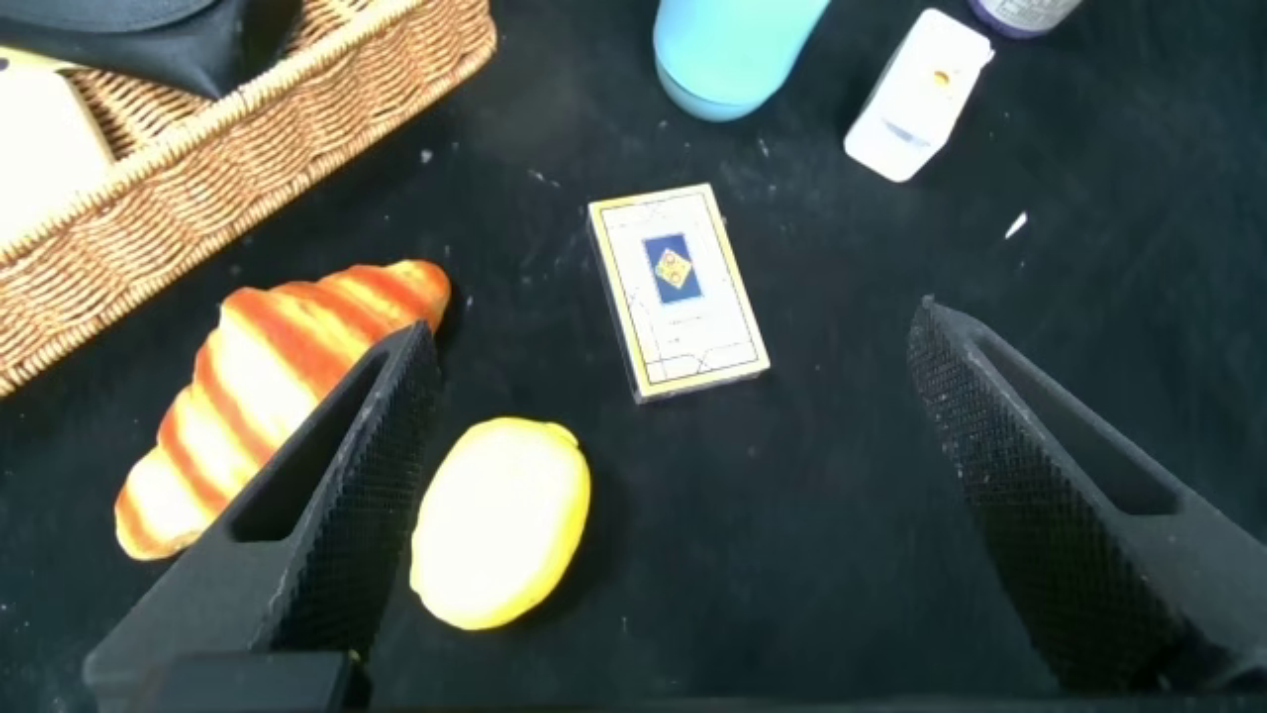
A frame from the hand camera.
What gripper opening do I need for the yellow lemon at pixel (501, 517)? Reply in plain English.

roughly 56 mm

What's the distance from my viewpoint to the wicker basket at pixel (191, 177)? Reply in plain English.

It's about 250 mm away.

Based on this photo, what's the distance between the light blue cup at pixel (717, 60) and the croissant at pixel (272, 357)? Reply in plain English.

Roughly 232 mm.

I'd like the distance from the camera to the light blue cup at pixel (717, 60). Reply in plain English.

301 mm, roughly.

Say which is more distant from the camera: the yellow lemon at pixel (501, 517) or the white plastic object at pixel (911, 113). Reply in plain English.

Farther: the white plastic object

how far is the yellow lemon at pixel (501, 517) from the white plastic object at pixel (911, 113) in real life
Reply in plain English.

~275 mm

